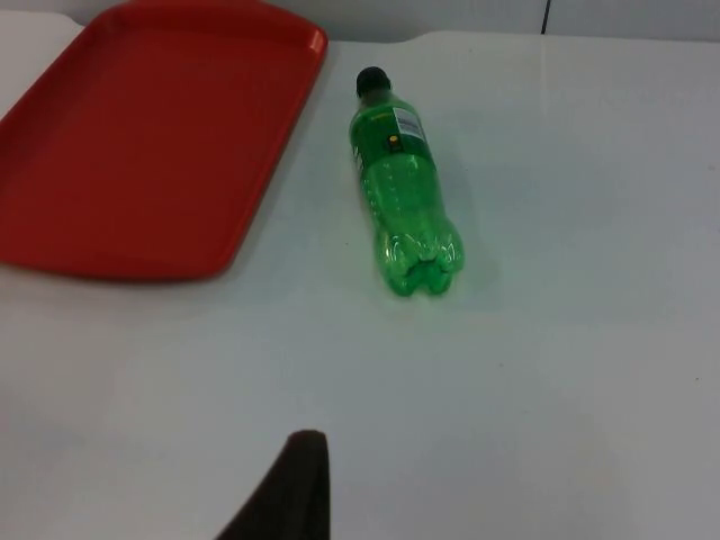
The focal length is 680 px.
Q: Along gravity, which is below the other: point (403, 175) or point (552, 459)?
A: point (552, 459)
